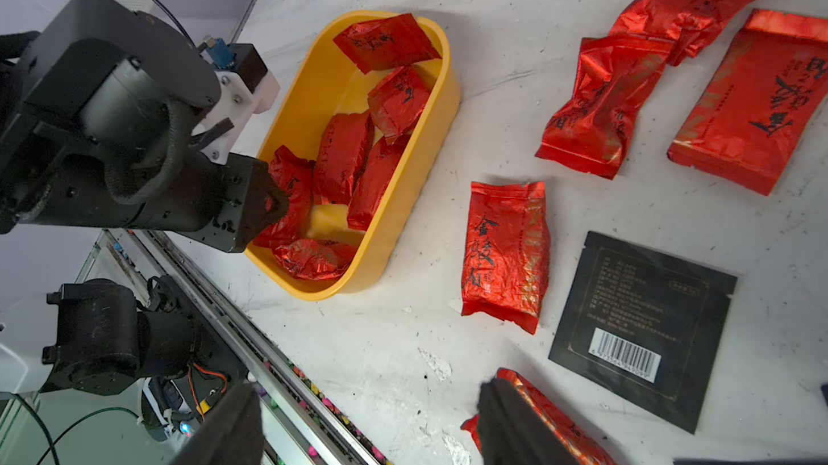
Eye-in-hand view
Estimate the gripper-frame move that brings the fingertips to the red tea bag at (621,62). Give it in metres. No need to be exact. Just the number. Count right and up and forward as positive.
[0.17, 0.04, 0.21]
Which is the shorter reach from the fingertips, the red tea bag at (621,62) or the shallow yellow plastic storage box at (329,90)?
red tea bag
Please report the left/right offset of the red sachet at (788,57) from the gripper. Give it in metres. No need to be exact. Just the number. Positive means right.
0.25
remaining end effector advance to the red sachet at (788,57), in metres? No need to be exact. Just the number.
0.18
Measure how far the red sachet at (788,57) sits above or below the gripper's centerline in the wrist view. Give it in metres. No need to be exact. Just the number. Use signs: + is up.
0.05
